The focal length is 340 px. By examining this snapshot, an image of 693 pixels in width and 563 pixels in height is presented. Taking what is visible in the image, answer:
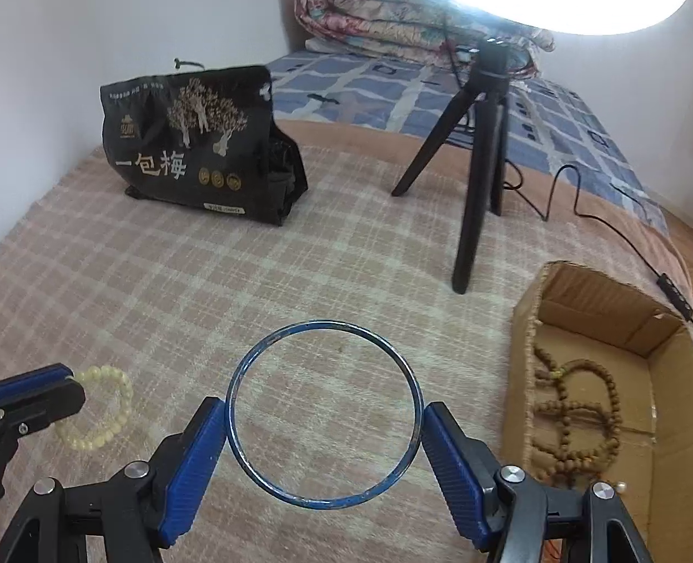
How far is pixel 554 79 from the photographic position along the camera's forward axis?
1059 millimetres

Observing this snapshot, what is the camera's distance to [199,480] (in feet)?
0.252

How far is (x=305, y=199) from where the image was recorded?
34.2 cm

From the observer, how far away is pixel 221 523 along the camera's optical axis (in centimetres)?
15.0

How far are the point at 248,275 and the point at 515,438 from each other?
22.8cm

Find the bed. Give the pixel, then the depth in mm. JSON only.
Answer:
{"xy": [152, 283], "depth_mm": 264}

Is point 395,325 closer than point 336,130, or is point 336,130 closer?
point 395,325

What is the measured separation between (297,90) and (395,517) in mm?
716

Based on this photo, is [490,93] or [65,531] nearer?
[65,531]

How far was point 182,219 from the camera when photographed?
1.056ft

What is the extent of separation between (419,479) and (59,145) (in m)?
0.646

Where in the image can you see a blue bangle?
(324, 416)

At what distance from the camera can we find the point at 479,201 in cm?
24.9

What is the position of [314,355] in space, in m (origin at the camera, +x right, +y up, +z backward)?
(-0.021, -0.050, -0.228)

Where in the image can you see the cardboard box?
[674, 372]

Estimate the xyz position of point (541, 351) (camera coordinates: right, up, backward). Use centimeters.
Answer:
(14.5, -4.8, -21.9)

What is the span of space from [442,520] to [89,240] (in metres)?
0.420

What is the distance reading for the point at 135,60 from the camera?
1.479ft

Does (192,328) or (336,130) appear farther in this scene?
(336,130)

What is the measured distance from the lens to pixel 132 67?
45.5 cm
